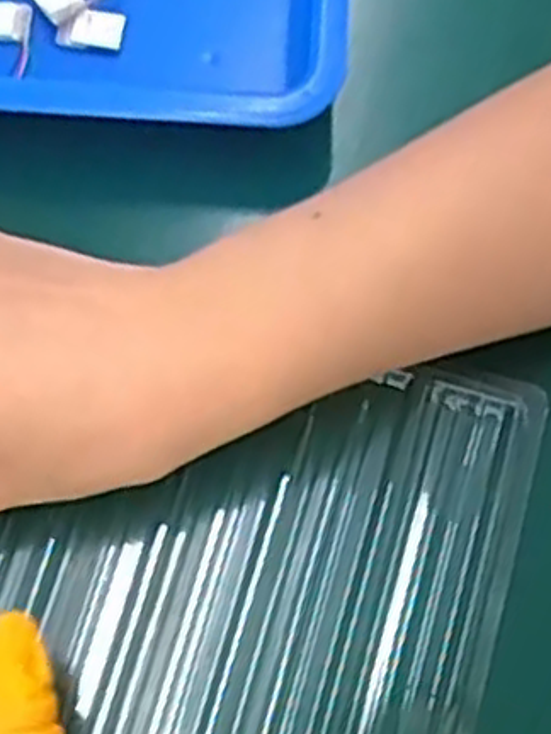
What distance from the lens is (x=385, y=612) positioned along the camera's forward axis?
0.303 m

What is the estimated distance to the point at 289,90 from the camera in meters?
0.324

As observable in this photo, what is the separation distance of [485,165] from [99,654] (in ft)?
0.567

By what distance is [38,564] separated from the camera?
31.7 centimetres

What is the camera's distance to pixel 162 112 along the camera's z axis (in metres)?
0.318

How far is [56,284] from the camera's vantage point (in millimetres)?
257

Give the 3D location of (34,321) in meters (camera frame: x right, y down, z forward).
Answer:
(-0.055, -0.010, 0.247)

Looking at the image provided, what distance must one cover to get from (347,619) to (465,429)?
63mm

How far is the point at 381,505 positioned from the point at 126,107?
13.4cm

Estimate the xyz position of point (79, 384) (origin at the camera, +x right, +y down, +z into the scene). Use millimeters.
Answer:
(-45, 4, 246)

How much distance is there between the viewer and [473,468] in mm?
311

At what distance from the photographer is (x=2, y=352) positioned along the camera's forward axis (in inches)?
9.36

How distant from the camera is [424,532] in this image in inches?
12.16

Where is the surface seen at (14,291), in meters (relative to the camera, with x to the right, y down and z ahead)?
(-0.060, -0.017, 0.250)

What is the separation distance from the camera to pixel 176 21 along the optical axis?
0.356 meters
